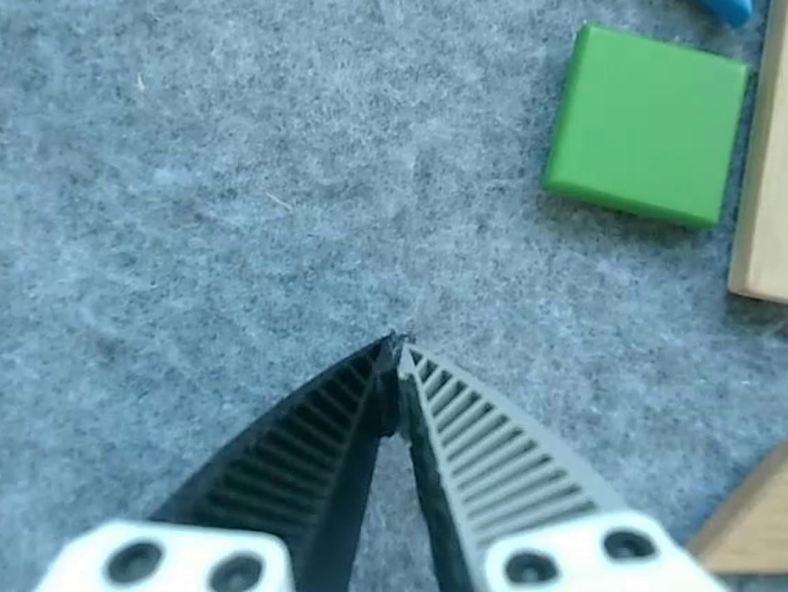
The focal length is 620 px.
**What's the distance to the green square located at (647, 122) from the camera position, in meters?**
0.126 m

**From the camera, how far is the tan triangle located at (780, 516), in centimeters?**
12.0 cm

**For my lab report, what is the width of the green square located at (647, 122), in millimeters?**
36 mm

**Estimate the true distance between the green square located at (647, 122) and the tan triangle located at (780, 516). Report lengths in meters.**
0.081 m

